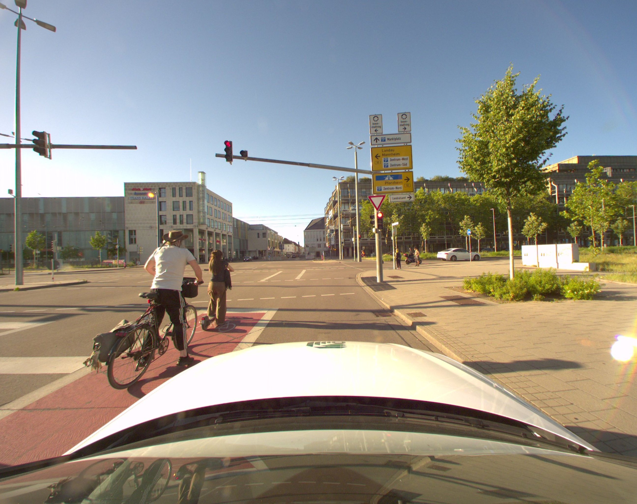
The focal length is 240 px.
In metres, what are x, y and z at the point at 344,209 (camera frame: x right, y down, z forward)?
(5.94, -11.09, 65.51)

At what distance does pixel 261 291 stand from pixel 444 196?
59.2 meters

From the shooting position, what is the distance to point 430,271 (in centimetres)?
1525

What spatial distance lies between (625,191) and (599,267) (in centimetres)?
7852

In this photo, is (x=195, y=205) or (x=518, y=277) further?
(x=195, y=205)

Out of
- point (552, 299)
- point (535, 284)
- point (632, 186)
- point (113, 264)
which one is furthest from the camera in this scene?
point (632, 186)

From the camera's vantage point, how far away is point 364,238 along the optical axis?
217ft

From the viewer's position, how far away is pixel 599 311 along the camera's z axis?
15.6 feet

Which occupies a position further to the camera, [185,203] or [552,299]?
[185,203]

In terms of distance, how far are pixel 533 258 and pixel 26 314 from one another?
23.5m

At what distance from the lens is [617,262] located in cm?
1366

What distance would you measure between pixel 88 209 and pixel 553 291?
8480 cm

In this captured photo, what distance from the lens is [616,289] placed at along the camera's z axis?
6.62m

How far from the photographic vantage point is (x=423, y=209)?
207ft

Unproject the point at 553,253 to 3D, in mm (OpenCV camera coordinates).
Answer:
(13772, 157, 14213)

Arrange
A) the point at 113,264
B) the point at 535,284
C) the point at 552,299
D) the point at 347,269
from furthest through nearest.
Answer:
the point at 113,264 → the point at 347,269 → the point at 535,284 → the point at 552,299

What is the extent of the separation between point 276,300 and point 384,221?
58.9 metres

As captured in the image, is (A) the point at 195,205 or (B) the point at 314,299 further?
(A) the point at 195,205

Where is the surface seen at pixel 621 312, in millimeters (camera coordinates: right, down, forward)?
(5761, 1181, 4601)

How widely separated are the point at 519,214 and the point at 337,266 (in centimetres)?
6149

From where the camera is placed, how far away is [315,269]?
19.9m

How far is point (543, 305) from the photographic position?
17.8ft

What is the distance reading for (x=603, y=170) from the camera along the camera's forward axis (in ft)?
56.2
